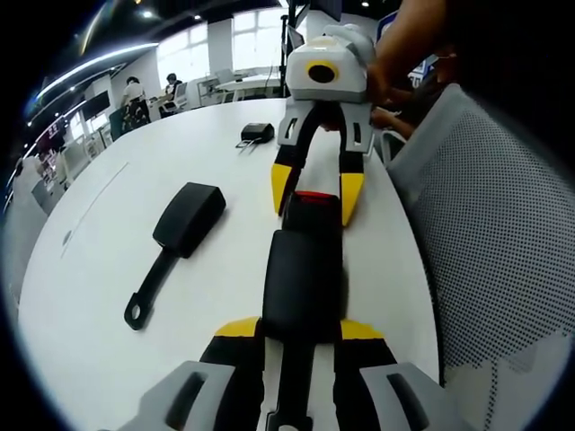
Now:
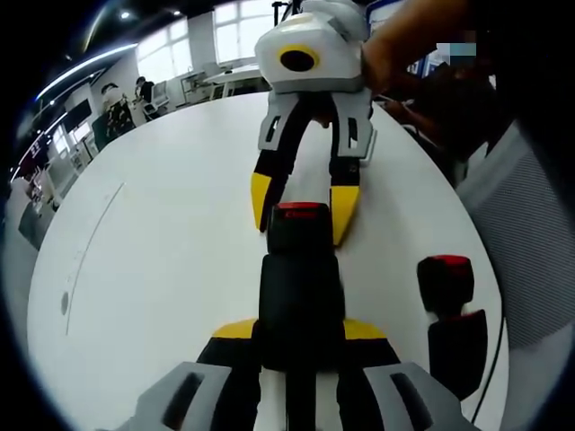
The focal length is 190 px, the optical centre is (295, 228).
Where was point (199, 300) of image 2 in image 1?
[145, 214]
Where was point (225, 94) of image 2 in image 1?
[235, 101]
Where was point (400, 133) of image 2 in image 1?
hidden
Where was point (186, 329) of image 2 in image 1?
[132, 229]
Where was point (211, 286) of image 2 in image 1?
[154, 207]
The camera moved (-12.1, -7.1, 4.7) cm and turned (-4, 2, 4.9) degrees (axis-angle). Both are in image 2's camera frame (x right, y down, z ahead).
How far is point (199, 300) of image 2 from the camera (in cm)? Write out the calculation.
In image 1: (145, 214)
Lens distortion: too large to triangulate
Depth by eye ≈ 13.0 cm
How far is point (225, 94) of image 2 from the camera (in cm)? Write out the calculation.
In image 1: (235, 101)
Lens distortion: too large to triangulate
Depth by eye ≈ 154.1 cm
